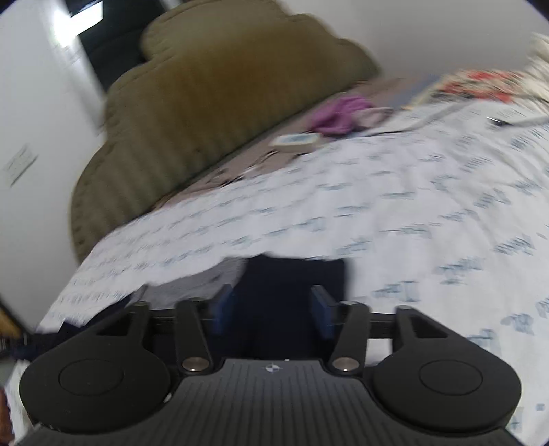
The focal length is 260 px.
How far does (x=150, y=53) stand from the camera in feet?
2.48

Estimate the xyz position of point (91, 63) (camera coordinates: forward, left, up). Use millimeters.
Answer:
(697, 772, 713)

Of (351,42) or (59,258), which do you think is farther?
(351,42)

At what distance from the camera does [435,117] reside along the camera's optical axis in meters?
0.36

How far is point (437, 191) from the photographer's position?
9.21 inches

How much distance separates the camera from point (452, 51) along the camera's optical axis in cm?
93.6

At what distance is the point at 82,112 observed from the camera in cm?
72.4

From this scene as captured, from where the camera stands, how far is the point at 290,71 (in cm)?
110.1

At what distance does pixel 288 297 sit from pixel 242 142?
0.96m

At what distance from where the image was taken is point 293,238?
11.53 inches

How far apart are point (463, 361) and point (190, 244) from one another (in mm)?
397

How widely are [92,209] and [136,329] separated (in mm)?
965

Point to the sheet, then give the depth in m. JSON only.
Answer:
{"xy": [429, 206], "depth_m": 0.225}

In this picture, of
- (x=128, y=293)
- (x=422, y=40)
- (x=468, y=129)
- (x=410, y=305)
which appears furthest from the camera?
(x=422, y=40)

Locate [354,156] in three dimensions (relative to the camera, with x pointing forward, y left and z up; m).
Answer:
(0.381, -0.130, 0.120)

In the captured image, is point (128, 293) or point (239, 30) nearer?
point (128, 293)

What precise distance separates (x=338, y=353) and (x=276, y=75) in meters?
1.27

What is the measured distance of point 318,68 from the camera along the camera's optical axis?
1.18 metres
